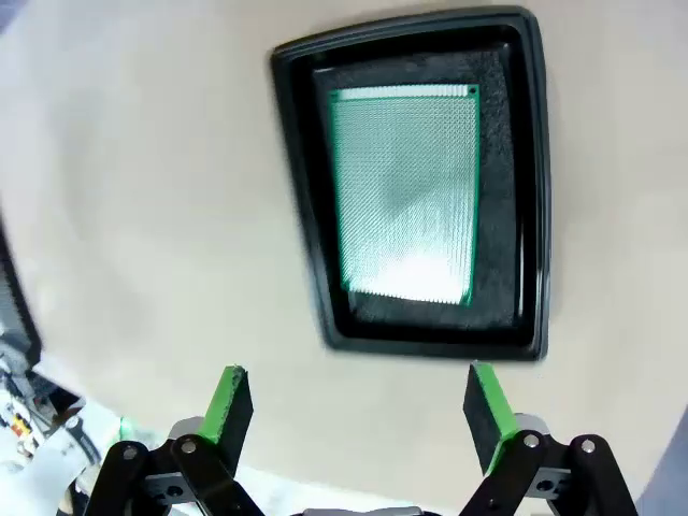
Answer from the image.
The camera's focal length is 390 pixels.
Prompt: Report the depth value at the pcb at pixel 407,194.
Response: Somewhere near 21.1 centimeters.

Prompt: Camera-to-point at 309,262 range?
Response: It's about 23.4 centimeters away.

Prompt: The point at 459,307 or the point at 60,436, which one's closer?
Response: I'd say the point at 459,307.

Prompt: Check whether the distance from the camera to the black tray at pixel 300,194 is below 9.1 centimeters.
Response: No.

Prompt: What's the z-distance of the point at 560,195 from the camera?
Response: 18.8 centimeters.

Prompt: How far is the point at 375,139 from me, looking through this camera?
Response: That's 20.5 centimeters.

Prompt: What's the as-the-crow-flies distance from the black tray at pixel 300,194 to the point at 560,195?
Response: Just about 14.7 centimeters.

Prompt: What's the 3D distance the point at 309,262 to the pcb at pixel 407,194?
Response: About 7.2 centimeters apart.

